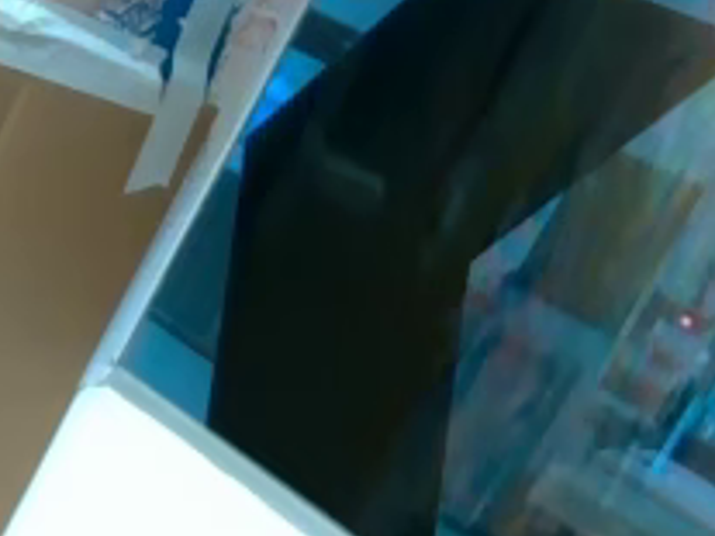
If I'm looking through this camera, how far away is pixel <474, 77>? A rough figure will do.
The camera is 33 in from pixel <474, 77>.
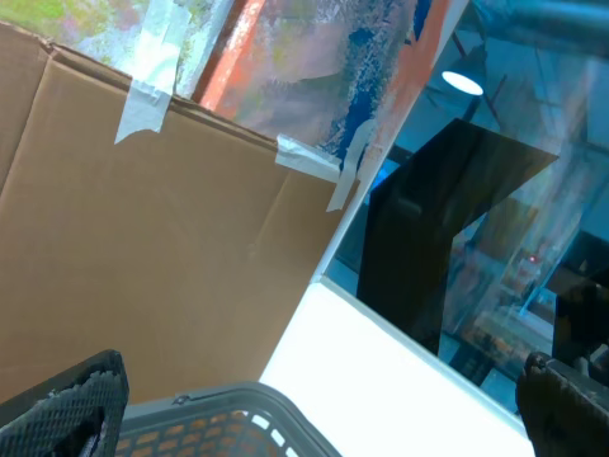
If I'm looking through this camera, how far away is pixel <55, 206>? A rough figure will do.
The camera is 18 in from pixel <55, 206>.
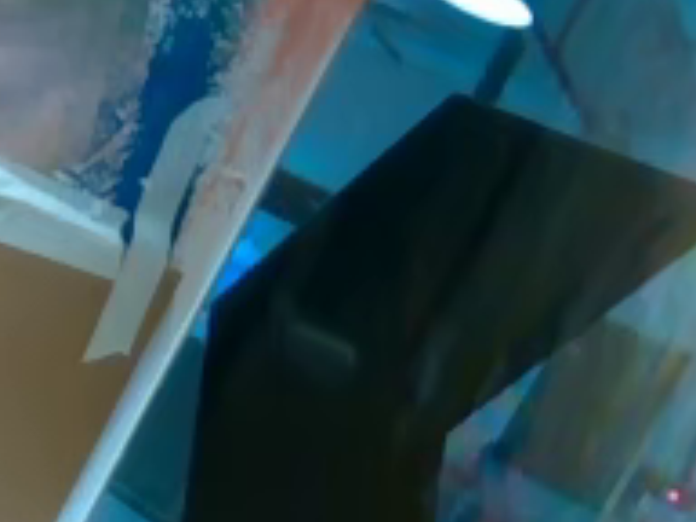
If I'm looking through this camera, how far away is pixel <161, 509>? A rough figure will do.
The camera is 35 in from pixel <161, 509>.
